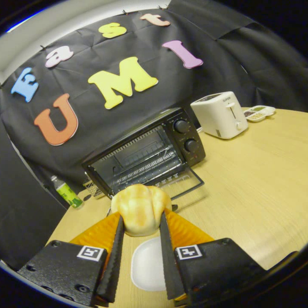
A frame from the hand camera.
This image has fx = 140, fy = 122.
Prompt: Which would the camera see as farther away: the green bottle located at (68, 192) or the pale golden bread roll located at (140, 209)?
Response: The green bottle

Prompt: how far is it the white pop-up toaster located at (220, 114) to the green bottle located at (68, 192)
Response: 675 mm

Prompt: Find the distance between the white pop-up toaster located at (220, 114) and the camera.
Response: 390 mm

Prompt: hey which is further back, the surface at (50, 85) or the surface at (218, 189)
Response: The surface at (50, 85)

